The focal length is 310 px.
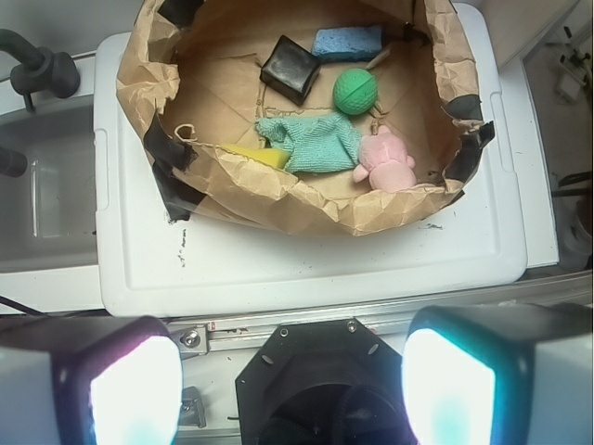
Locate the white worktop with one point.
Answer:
(306,264)

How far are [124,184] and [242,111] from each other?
139 millimetres

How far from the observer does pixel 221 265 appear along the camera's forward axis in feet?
0.96

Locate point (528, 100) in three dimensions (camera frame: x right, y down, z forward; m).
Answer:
(0.265, -0.136, 0.304)

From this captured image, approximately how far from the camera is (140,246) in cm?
29.8

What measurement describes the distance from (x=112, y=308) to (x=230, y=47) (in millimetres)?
288

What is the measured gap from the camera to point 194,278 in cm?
29.3

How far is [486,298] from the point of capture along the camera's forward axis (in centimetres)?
28.9

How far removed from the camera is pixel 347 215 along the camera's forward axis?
0.659 feet

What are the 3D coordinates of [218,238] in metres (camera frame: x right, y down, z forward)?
(-0.061, 0.011, 0.296)

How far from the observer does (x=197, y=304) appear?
11.46 inches

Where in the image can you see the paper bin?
(306, 209)

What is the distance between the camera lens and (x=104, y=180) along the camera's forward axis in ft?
1.00

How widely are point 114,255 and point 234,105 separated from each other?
0.19m

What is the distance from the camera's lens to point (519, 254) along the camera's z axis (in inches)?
11.37

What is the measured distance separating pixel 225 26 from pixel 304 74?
95 millimetres
